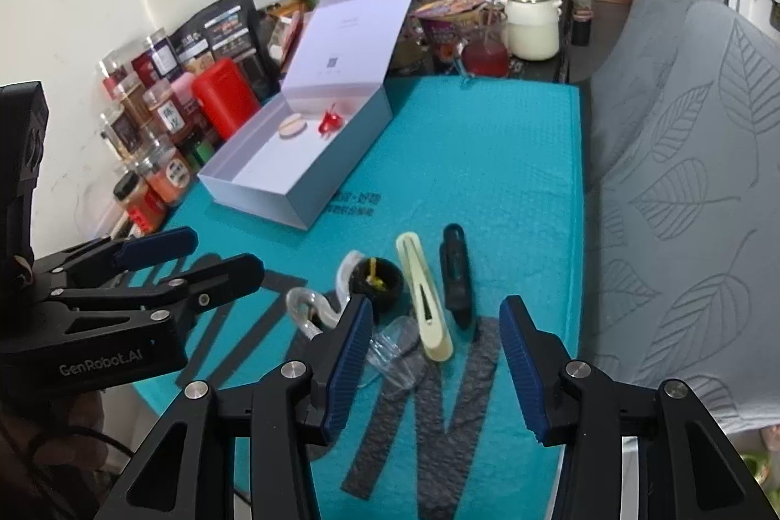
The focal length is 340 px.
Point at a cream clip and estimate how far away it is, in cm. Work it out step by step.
Pixel: (423, 295)
Opposite edges: (406, 231), (442, 363)
Size in the image = √((442 − 406)² + (363 − 231)²) = 137 px
Actual size ≈ 11.6 cm
Distance = focal length × actual size / size in the image = 340 × 11.6 / 137 = 28.8 cm
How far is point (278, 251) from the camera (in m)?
0.364
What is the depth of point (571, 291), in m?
0.263
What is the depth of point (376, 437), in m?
0.216
